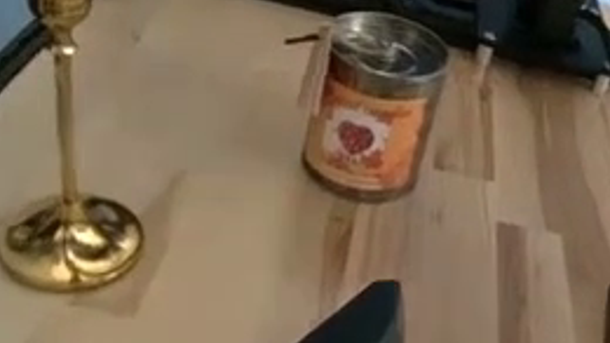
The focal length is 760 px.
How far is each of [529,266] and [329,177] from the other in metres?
0.133

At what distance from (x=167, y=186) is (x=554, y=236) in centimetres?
23.9

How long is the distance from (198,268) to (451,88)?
27.6 centimetres

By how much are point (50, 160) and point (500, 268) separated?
10.49 inches

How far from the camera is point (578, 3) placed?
0.619m

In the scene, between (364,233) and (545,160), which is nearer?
(364,233)

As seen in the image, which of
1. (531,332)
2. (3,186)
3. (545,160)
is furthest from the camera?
(545,160)

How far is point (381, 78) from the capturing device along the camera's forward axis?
1.380 feet

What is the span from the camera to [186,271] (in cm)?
40.9

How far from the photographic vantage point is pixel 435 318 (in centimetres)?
40.3

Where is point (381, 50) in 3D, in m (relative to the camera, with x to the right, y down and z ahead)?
(0.046, -0.070, 0.439)

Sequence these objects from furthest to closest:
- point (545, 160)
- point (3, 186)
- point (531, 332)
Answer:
point (545, 160), point (3, 186), point (531, 332)

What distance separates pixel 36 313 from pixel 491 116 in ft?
1.128

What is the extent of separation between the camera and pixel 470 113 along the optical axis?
567mm

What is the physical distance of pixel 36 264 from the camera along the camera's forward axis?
39.3 centimetres

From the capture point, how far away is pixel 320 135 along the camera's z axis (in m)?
0.460

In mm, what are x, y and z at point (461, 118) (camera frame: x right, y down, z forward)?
(119, -40, 563)

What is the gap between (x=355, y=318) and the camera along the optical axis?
91 mm

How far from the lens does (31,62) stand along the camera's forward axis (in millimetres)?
540

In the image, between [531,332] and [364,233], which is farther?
[364,233]

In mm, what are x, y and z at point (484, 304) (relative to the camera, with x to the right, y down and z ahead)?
(101, 74, 415)

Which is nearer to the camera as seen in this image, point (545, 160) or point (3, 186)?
point (3, 186)

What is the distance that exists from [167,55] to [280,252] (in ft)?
0.680
